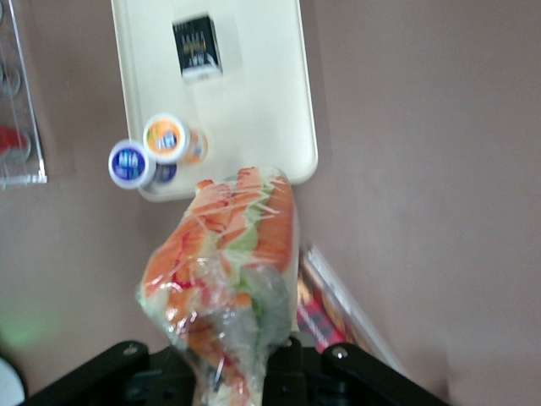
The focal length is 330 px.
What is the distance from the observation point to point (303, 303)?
0.456 meters

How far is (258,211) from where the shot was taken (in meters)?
0.140

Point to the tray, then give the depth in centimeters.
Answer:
(254, 101), 45.1 centimeters

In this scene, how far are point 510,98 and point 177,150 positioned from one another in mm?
416

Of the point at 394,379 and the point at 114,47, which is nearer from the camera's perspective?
the point at 394,379

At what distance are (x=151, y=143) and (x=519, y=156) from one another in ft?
1.497

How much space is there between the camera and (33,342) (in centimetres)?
52.8

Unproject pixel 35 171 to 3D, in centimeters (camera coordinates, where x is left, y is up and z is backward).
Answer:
(37.2, 5.0, -50.4)

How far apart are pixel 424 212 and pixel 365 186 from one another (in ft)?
0.275

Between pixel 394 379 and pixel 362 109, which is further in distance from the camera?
pixel 362 109

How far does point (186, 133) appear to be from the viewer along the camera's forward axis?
388 millimetres

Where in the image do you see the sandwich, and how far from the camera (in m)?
(229, 263), 0.109 m

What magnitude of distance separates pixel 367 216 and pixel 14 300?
1.889ft

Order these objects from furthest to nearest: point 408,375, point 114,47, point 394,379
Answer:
1. point 114,47
2. point 408,375
3. point 394,379

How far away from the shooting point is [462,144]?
416 millimetres

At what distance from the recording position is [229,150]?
1.509 feet

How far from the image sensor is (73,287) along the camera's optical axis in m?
0.512

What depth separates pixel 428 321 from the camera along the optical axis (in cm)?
43.3

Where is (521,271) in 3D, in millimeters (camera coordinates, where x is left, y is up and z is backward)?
(-318, -87, -414)
